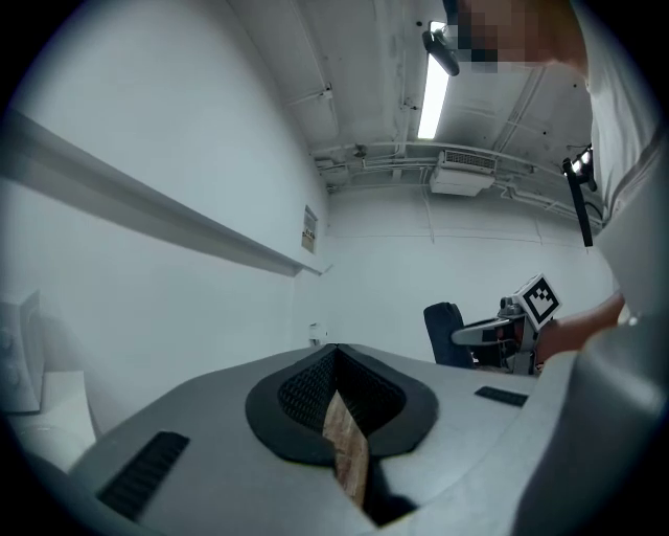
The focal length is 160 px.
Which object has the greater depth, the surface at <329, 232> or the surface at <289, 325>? surface at <329, 232>
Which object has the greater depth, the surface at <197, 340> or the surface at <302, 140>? surface at <302, 140>
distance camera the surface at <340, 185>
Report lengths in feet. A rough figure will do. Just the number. 8
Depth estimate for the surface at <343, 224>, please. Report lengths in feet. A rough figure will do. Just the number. 8
